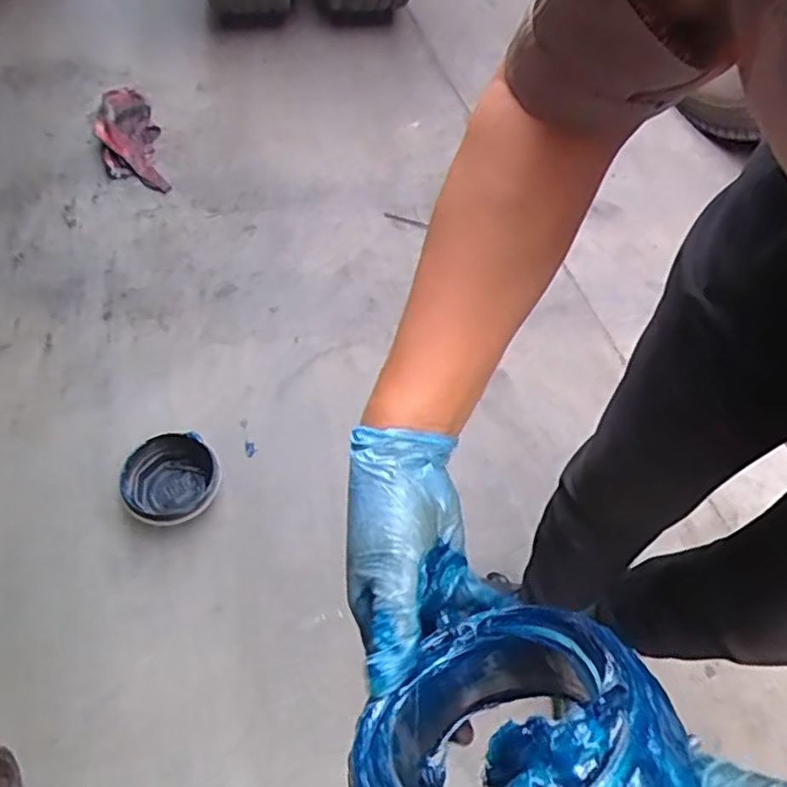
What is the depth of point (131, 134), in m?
1.550
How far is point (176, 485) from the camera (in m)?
1.099
